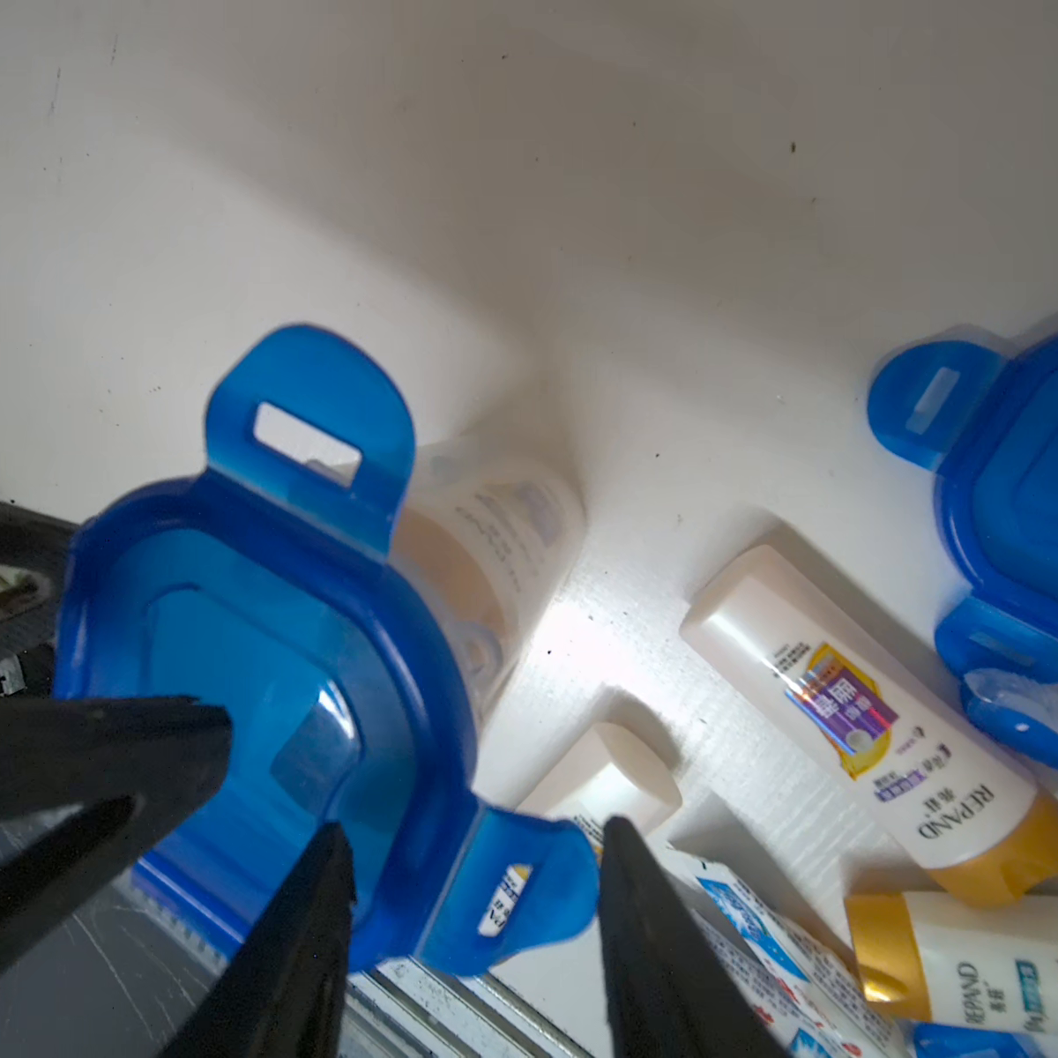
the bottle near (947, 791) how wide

1.4in

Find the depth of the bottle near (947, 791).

6.8in

